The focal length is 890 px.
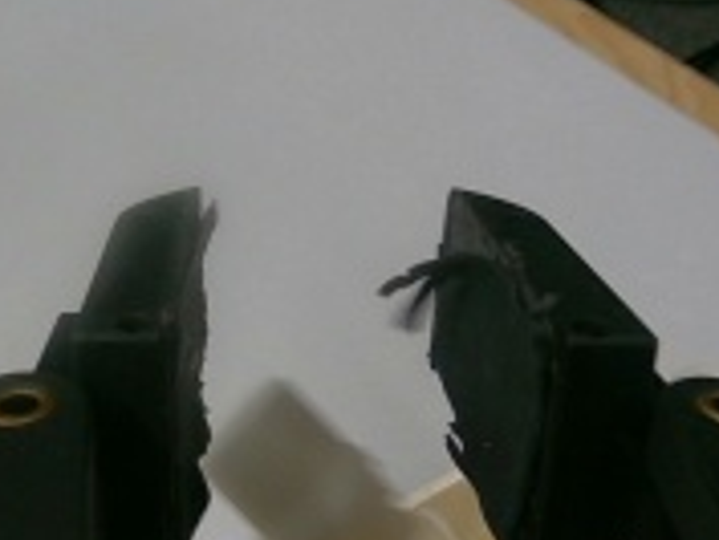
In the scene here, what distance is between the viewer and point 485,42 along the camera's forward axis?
0.444 m

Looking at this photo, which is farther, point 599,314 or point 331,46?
point 331,46

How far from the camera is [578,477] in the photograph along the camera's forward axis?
0.266 feet

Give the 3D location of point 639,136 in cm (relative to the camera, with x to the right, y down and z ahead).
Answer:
(11.8, -5.8, 39.7)

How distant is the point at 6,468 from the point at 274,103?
0.368m

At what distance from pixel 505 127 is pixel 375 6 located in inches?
4.55

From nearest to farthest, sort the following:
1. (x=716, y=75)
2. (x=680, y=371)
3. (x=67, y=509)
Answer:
1. (x=67, y=509)
2. (x=680, y=371)
3. (x=716, y=75)

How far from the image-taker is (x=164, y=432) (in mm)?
75

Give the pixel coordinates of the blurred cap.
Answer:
(298, 473)

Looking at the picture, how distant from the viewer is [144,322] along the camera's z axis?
0.248 ft

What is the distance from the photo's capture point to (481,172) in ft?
1.262

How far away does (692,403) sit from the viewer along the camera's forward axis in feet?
0.244

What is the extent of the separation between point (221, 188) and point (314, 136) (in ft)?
0.169

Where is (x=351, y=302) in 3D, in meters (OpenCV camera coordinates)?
(-0.004, 0.012, 0.339)

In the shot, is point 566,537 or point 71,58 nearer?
point 566,537

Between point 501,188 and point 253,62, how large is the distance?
0.144 m

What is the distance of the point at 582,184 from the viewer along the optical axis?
0.378 m

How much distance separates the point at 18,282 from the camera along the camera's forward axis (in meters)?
0.345
